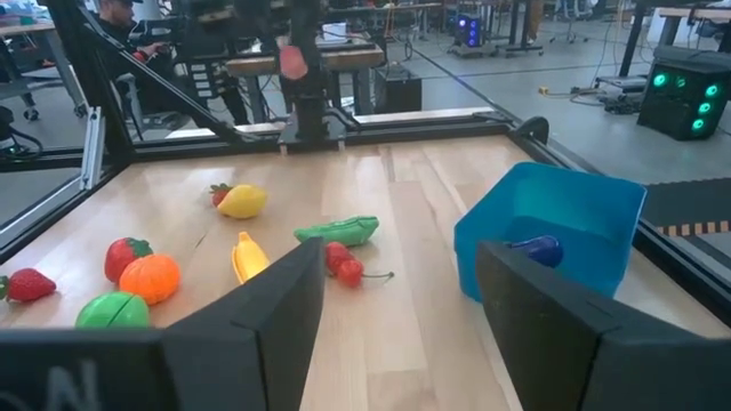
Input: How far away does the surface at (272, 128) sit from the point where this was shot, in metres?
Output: 0.77 meters
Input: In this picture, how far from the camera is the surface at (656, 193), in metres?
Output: 2.15 meters
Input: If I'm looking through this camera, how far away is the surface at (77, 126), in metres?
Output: 3.29 meters
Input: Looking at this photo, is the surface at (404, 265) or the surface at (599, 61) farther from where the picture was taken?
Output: the surface at (599, 61)
